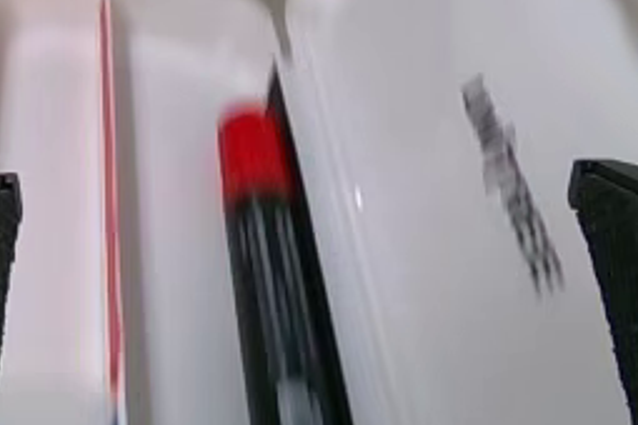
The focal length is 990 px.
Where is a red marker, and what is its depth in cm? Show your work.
Location: (286, 366)
Endpoints: (243, 355), (335, 344)
Apparent size = √((335 - 243)² + (355 - 344)²) = 93 px
Actual size ≈ 1.9 cm
Distance from the camera = focal length × actual size / apparent size = 990 × 1.9 / 93 = 20.2 cm
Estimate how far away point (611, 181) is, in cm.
9.9
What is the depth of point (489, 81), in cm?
21.6
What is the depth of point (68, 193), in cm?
24.7
